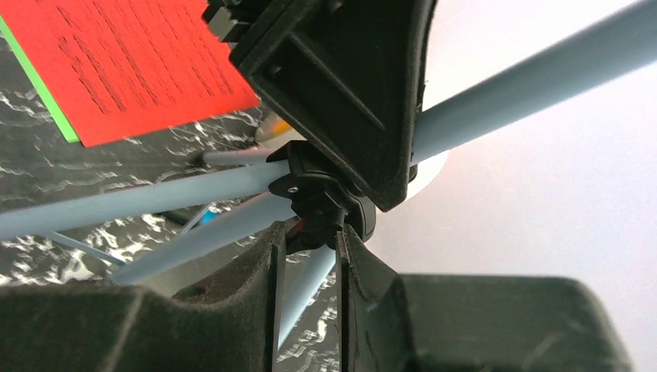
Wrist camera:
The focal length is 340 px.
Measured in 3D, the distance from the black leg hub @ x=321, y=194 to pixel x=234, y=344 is 3.3 in.
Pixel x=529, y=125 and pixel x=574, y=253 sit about 8.1 in from each other.
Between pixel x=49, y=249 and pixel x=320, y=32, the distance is 12.2 in.
